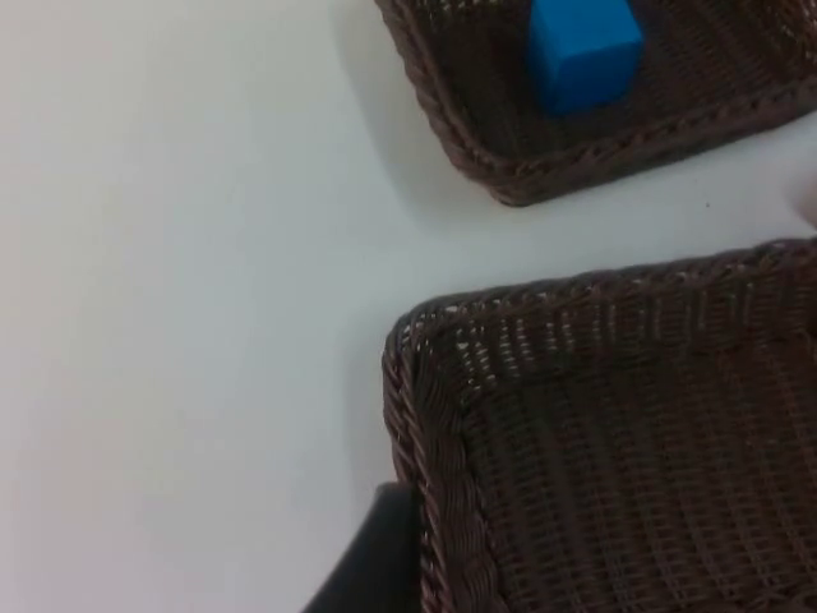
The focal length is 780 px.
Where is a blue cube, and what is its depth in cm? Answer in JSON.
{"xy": [585, 44], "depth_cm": 43.7}
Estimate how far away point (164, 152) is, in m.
0.496
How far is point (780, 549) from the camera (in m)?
0.374
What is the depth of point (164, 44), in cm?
53.5
